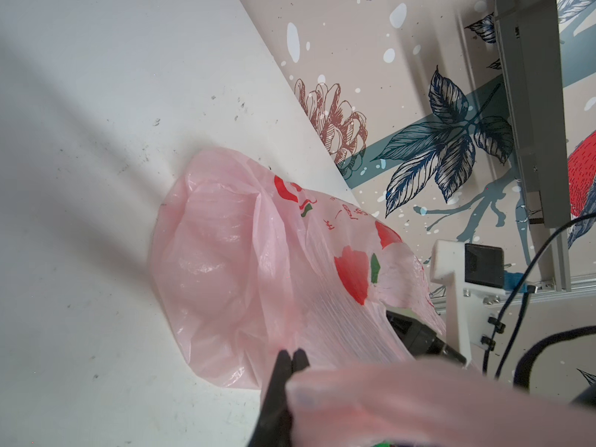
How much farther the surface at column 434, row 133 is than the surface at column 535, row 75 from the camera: 24.0 cm.
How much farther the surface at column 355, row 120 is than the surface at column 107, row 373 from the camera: 44.3 cm.
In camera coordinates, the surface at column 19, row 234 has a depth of 14.5 cm.
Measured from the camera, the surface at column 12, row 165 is 15.0 cm away.
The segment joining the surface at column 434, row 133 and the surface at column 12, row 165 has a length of 69.1 cm.
